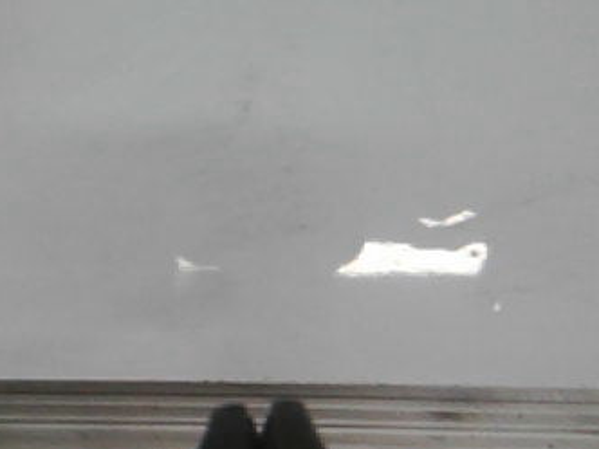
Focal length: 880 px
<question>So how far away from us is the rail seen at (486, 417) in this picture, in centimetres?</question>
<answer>17.6 cm.</answer>
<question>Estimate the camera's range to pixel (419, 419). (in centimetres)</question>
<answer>17.6 cm.</answer>
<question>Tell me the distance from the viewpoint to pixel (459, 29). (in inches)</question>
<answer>7.1 in.</answer>
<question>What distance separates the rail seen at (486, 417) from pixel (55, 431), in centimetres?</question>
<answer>8.5 cm.</answer>
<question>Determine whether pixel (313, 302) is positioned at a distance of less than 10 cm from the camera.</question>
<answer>No.</answer>
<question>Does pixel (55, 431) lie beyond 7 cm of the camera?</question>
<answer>Yes.</answer>
